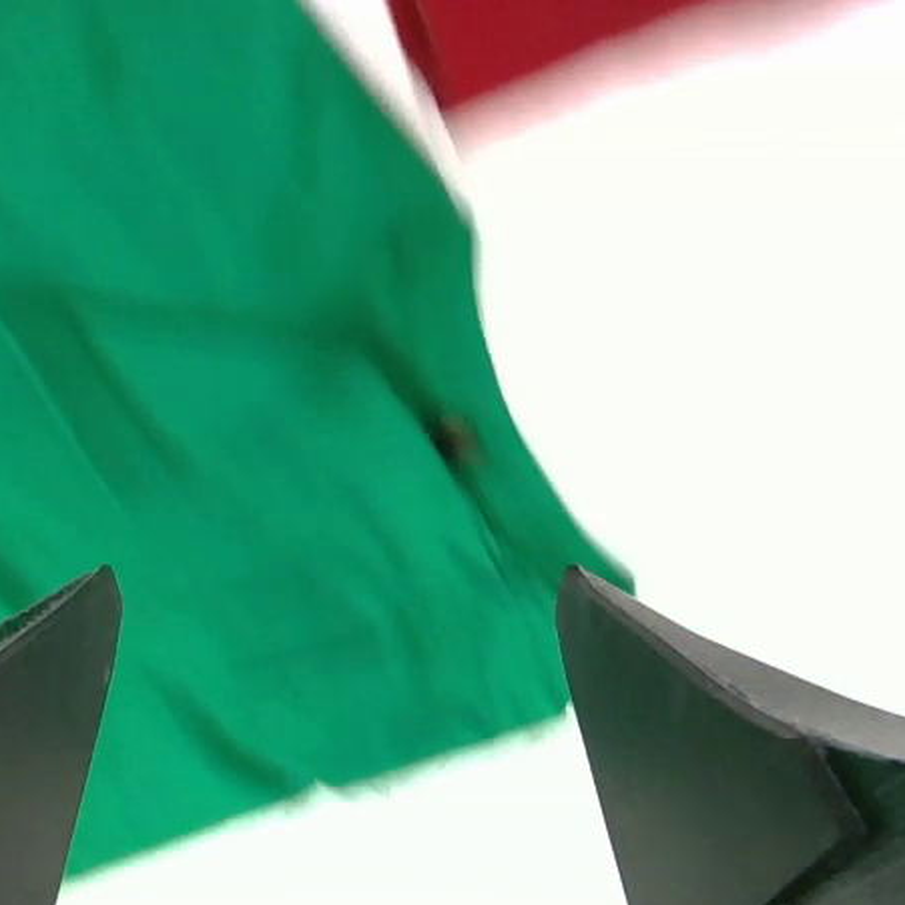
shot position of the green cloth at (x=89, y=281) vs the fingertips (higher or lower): Higher.
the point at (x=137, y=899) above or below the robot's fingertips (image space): Below.
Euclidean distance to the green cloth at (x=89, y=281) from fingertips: 6.3 in.
